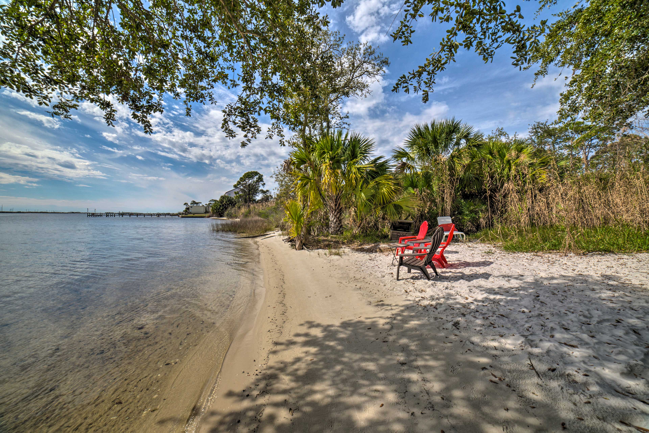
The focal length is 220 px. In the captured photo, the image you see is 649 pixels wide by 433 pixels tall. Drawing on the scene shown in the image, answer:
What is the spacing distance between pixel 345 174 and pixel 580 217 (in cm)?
690

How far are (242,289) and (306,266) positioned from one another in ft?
5.97

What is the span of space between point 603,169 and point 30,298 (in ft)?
49.3

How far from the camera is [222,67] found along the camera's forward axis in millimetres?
5227

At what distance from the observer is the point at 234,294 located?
4.92m

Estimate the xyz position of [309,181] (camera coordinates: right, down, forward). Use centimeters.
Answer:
(-62, -141, 861)

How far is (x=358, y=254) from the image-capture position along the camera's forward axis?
698 cm

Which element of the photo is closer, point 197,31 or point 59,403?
point 59,403

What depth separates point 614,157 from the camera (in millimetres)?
5832

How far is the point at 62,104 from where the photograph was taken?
15.2 ft

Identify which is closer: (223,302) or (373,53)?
(223,302)

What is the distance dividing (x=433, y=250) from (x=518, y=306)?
1.48 metres

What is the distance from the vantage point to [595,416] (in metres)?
1.47

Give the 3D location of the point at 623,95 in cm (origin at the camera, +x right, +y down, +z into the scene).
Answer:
(926, -372, 666)

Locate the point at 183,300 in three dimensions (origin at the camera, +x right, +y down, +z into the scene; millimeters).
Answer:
(-3066, 1828, 4684)

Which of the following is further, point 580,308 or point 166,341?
point 166,341

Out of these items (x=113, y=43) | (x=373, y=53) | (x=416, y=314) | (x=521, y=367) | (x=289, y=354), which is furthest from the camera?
(x=373, y=53)

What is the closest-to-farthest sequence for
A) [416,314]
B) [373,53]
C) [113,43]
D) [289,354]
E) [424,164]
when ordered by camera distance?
1. [289,354]
2. [416,314]
3. [113,43]
4. [424,164]
5. [373,53]

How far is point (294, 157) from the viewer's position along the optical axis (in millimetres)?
9039

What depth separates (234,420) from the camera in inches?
71.3

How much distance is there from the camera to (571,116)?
860 centimetres

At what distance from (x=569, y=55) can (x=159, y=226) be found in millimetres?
40369

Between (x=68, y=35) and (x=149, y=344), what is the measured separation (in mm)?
5900
